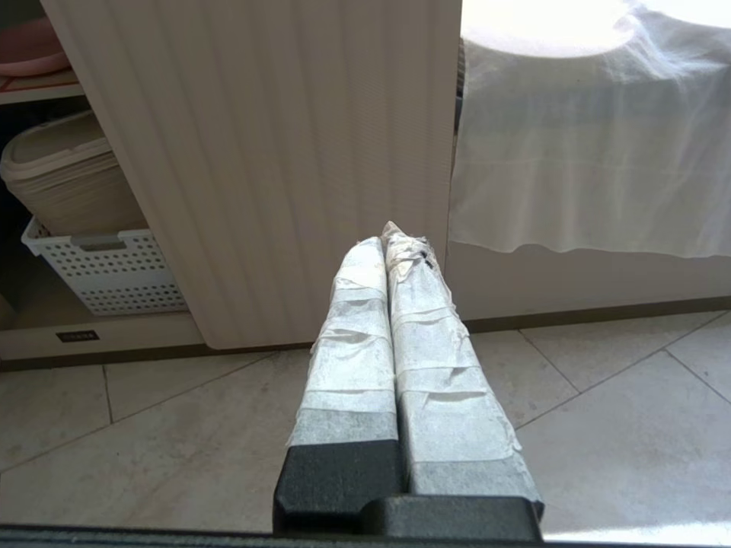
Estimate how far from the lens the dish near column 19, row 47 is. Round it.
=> 0.72 meters, roughly.
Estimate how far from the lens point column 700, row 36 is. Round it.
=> 0.60 meters, roughly.
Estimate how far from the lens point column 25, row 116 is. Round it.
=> 0.90 meters, roughly.
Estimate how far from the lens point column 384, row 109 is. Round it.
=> 0.56 meters, roughly.
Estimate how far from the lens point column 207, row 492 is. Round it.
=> 0.73 meters, roughly.
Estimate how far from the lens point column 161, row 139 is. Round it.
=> 0.57 meters, roughly.
